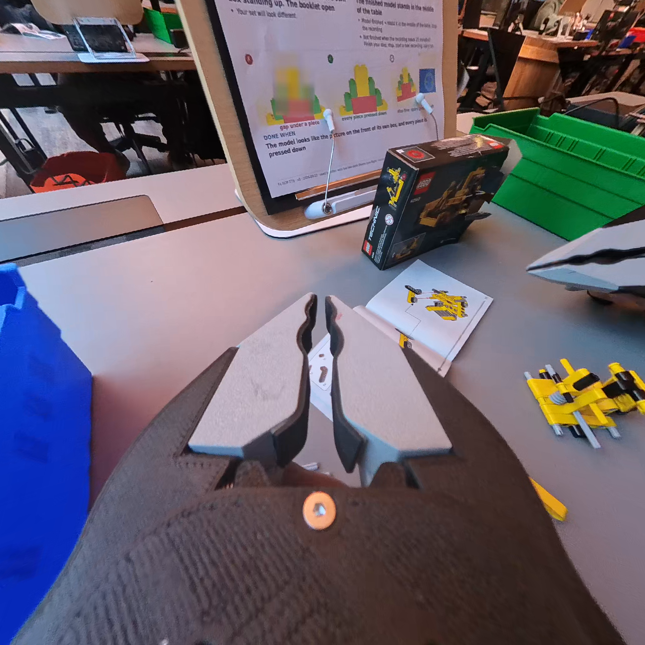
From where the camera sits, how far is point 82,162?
4.752ft

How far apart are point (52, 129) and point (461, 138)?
3466 mm

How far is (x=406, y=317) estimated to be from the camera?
0.928 feet

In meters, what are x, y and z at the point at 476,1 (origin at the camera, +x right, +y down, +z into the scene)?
(1.419, -2.957, 2.493)

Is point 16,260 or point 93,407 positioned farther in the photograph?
point 16,260

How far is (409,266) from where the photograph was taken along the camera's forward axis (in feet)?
1.12

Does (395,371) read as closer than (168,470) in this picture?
No

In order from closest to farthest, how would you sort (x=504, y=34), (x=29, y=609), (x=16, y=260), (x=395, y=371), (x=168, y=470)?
(x=168, y=470)
(x=395, y=371)
(x=29, y=609)
(x=16, y=260)
(x=504, y=34)

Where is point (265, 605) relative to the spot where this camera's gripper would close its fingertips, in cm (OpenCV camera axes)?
(-0.8, 5.6, -11.3)

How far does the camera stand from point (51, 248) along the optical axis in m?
0.32

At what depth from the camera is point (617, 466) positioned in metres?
0.21

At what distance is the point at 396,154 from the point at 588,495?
0.31 meters

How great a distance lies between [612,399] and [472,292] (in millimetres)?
152

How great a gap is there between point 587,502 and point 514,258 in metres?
0.29

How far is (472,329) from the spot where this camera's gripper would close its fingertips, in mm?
204

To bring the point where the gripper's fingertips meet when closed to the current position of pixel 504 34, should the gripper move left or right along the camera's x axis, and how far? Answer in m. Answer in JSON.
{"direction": "right", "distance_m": 1.483}

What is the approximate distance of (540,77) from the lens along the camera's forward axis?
314.9 centimetres

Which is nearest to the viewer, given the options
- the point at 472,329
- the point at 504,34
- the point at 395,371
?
the point at 395,371

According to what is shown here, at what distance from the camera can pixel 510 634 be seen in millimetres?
38

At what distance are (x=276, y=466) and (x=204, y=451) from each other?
0.80 inches

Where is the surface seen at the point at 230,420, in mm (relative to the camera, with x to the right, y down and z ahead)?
(-24, 25, 70)

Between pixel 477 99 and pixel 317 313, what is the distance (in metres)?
3.95

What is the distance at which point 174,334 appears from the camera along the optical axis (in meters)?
0.26

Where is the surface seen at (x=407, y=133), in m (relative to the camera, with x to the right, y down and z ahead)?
(0.106, -0.235, 0.336)

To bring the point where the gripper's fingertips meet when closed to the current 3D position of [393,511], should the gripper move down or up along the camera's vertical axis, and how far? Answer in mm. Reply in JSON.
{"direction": "down", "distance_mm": 50}

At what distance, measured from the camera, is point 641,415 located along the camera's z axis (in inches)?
9.29

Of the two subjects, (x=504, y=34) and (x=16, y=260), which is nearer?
(x=16, y=260)
